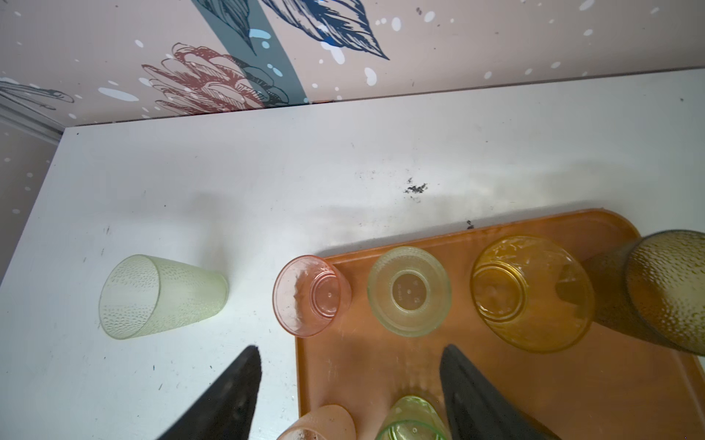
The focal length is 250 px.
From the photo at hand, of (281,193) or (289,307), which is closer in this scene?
(289,307)

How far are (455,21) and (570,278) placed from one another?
28.3 centimetres

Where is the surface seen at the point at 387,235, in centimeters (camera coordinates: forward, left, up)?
(32.4, -4.6, -2.4)

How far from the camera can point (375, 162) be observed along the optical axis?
35.5 centimetres

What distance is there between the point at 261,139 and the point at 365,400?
383mm

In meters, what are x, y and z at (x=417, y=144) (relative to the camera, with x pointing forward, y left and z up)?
(0.346, -0.092, 0.094)

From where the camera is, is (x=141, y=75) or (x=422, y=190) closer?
(x=422, y=190)

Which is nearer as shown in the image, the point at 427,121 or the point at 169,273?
the point at 169,273

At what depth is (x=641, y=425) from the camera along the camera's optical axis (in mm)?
222

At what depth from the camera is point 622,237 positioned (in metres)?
0.259

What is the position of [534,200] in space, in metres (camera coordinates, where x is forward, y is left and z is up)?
(0.293, -0.217, 0.017)

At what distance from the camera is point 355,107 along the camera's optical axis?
1.270 ft

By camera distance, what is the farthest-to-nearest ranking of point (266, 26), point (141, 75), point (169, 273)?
1. point (141, 75)
2. point (266, 26)
3. point (169, 273)

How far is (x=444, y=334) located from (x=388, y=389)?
8.5cm

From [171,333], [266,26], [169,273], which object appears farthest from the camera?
[171,333]

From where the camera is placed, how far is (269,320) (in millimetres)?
332

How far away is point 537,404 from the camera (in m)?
0.243

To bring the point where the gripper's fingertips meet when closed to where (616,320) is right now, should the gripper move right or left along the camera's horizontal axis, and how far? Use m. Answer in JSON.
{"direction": "right", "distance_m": 0.208}

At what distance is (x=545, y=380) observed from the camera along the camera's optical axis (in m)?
0.246

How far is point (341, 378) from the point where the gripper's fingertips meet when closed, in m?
0.233

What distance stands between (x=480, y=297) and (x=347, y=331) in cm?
15.8

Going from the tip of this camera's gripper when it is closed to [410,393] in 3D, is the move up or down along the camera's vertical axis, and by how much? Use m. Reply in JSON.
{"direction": "down", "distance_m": 0.131}

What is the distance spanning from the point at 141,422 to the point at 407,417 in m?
0.373

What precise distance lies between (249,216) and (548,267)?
14.64 inches

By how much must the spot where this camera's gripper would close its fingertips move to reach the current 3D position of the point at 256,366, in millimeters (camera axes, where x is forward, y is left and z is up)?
(-3, 34, -2)

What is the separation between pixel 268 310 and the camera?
1.102 feet

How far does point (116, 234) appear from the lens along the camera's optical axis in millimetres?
438
